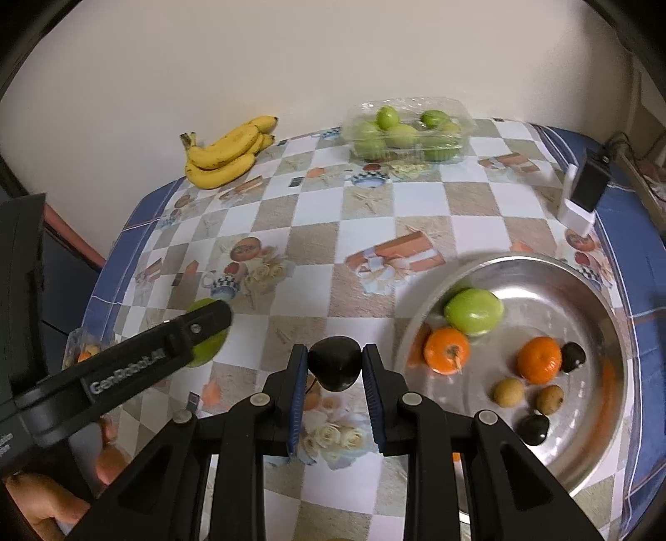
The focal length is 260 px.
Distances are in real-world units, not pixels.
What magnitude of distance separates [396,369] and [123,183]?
92.5 centimetres

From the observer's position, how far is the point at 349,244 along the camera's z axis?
28.2cm

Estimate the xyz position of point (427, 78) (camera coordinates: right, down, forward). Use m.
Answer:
(0.163, -0.356, 0.306)

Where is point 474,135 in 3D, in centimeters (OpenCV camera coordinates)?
(23.4, -24.9, 31.8)

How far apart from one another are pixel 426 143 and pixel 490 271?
0.193m

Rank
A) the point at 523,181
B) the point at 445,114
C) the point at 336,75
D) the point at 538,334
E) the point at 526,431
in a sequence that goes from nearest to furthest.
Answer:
the point at 526,431 → the point at 538,334 → the point at 523,181 → the point at 445,114 → the point at 336,75

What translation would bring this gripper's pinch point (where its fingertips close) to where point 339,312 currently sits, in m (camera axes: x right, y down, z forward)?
(0.006, -0.011, 0.119)

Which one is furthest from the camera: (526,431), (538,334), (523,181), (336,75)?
(336,75)

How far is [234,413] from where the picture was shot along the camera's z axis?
0.069m

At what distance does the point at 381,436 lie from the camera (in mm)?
69

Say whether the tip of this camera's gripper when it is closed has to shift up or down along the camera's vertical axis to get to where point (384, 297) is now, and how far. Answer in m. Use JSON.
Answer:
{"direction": "up", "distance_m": 0.025}

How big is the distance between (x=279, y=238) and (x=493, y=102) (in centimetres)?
44.9

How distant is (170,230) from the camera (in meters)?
0.433

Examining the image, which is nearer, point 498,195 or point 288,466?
point 288,466

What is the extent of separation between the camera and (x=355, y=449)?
0.182m

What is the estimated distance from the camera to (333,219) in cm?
30.7

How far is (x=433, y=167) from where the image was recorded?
0.996 feet

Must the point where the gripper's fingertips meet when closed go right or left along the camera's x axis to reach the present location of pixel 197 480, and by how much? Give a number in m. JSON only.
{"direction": "left", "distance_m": 0.040}

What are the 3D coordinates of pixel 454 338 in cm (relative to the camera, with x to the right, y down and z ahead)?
(9.3, 3.9, 17.5)

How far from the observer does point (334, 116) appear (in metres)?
0.408

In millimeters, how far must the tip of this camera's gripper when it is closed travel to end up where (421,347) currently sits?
94

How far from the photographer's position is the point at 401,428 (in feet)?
0.226

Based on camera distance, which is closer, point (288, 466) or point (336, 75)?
point (288, 466)

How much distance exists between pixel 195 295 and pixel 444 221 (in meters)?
0.336

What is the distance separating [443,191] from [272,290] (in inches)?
9.41

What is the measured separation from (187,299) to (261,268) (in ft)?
0.418
